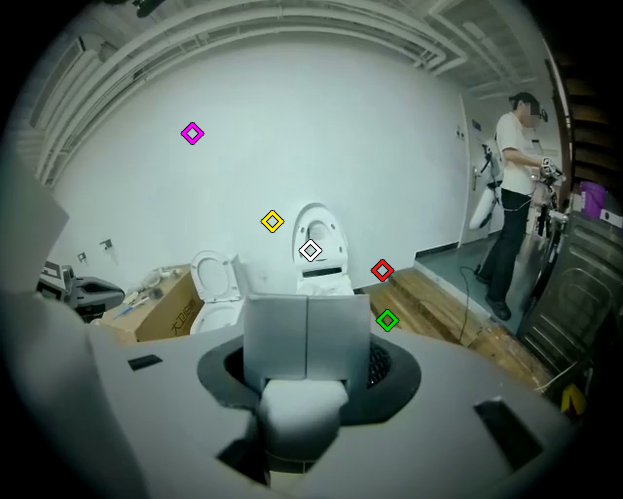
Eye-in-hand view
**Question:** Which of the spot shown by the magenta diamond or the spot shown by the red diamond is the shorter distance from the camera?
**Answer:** The spot shown by the magenta diamond.

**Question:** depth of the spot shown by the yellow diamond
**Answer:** About 117.0 cm.

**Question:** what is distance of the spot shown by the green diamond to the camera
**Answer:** About 109.7 cm.

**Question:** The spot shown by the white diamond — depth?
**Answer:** About 117.1 cm.

